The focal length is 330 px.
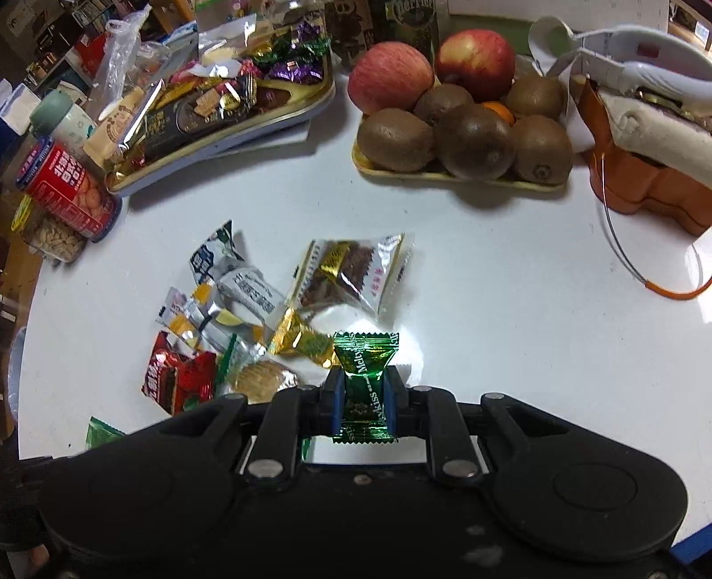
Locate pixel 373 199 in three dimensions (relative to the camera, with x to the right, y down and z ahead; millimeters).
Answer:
(6, -76, 268)

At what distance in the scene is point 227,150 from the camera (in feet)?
0.987

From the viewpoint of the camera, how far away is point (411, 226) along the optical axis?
0.252 meters

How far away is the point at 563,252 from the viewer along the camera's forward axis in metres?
0.221

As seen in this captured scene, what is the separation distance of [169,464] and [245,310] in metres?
0.194

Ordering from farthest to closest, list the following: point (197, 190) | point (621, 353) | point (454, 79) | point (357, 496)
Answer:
point (197, 190) → point (454, 79) → point (621, 353) → point (357, 496)

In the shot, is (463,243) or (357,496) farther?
(463,243)

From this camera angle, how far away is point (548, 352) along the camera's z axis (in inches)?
7.85

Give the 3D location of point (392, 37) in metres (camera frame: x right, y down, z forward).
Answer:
(0.027, -0.258, 0.263)

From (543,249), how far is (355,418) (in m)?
0.186

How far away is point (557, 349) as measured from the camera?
0.652 feet

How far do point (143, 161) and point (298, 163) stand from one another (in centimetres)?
18.7

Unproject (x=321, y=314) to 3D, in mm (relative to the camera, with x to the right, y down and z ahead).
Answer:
(-32, 16, 239)

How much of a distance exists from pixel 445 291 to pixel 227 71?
30.5 centimetres

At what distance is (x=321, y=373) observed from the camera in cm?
22.4

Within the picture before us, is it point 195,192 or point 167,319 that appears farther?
point 195,192

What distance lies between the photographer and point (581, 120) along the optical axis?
0.215 meters

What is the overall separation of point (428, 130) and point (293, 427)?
233 millimetres

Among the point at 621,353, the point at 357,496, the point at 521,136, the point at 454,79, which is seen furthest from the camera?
the point at 454,79

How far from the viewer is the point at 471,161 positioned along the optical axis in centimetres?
20.5

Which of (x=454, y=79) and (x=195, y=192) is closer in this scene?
(x=454, y=79)

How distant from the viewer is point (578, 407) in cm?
18.1

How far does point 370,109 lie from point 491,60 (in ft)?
0.386
